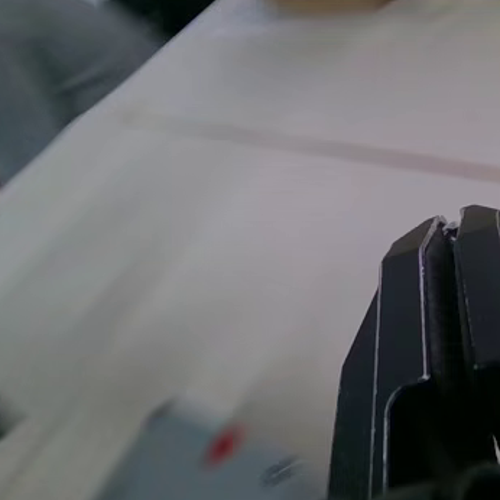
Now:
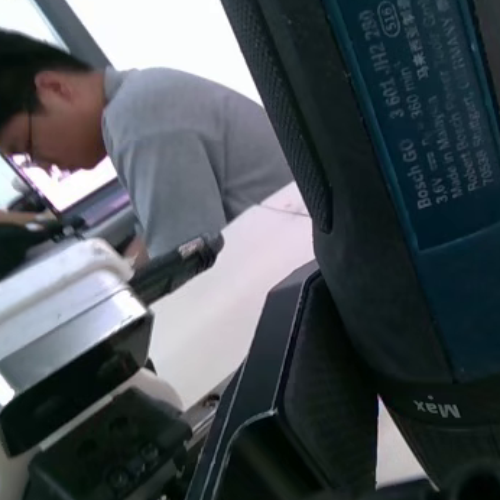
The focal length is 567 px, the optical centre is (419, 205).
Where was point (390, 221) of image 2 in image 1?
moved
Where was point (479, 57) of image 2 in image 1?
moved
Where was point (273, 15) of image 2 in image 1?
moved
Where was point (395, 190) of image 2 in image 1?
moved
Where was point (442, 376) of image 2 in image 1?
moved
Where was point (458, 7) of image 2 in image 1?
moved
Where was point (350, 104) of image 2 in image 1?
moved
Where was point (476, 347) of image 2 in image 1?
moved
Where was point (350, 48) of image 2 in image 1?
moved
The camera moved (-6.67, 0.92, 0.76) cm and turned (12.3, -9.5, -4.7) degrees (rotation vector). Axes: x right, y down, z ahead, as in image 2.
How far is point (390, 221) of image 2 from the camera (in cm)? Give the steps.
Match in image 1: it moved, so can't triangulate
Depth ≈ 6.4 cm
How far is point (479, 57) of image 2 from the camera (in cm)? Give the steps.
Match in image 1: it moved, so can't triangulate
Depth ≈ 6.1 cm
